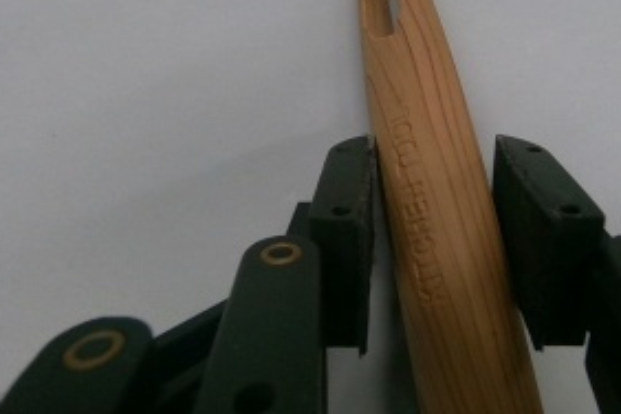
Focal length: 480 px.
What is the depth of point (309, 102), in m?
0.118
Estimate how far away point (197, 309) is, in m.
0.103
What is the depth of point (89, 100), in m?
0.116
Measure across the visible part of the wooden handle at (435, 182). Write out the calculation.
True span ≈ 1.8 cm
Endpoints: (386, 195), (482, 171)
Apparent span = √((482 − 386)² + (195 − 171)²) = 99 px
